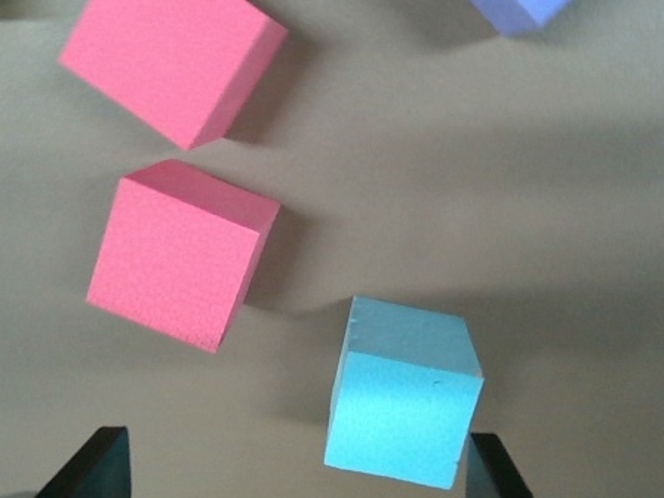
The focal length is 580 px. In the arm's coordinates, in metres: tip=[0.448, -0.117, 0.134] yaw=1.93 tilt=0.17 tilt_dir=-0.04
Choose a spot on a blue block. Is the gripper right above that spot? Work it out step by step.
Blue block: pixel (408, 386)
Going straight down, the gripper lands at: (333, 297)
Error right in the picture ≈ 0.036 m
Error up in the picture ≈ -0.018 m
Picture right, in the arm's axes = (cos(yaw), sin(yaw)) = (cos(1.93), sin(1.93)) = (-0.352, 0.936)
Picture up, in the arm's axes = (-sin(yaw), cos(yaw)) = (-0.936, -0.352)
Move = error right · picture right + error up · picture up = 0.036 · (-0.352, 0.936) + (-0.018) · (-0.936, -0.352) = (0.004, 0.040) m
Target = tip + move = (0.448, -0.117) + (0.004, 0.040) = (0.452, -0.077) m
Length of the move = √(0.004² + 0.040²) = 0.040 m
Lined up (within 0.02 m)? 0.040 ≥ 0.02, so no
